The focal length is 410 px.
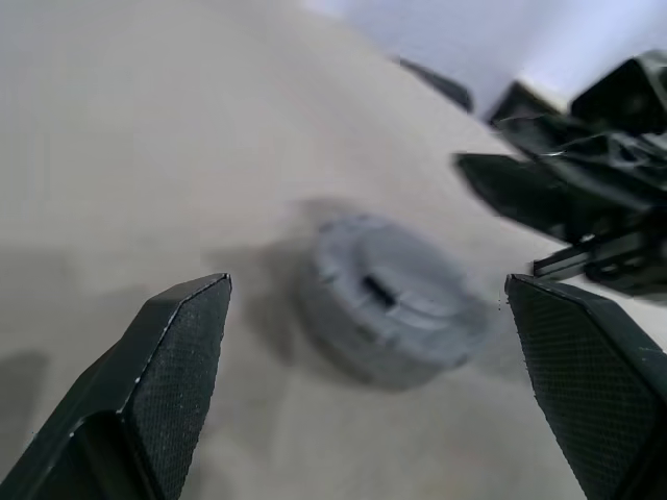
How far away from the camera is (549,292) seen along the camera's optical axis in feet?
0.280

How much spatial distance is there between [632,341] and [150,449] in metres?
0.079

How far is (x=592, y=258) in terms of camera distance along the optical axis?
0.605 ft

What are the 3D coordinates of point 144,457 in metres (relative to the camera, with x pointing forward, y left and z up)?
(0.060, 0.028, -0.031)

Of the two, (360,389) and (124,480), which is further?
(360,389)

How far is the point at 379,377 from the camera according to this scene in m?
0.186

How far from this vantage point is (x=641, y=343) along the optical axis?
66 millimetres

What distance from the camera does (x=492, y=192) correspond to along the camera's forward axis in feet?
0.589

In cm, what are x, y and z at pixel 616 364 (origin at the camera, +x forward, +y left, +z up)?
(6.5, -4.6, -1.8)

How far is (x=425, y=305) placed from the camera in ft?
0.581

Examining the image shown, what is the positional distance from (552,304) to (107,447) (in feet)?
0.274

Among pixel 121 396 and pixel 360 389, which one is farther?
pixel 360 389

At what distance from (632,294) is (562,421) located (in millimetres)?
148

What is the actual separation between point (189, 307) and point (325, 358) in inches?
4.45

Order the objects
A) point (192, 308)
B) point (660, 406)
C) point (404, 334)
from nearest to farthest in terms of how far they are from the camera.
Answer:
point (660, 406)
point (192, 308)
point (404, 334)

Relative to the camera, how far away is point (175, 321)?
7.2cm

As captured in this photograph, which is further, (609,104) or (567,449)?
(609,104)

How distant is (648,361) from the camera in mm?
62

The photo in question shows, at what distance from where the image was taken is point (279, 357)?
17.4cm

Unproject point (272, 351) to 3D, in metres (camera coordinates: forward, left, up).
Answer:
(0.175, 0.025, -0.042)

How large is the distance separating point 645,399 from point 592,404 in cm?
1.2

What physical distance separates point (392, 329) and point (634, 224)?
0.109 m

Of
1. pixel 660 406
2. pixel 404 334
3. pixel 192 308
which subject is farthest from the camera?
pixel 404 334
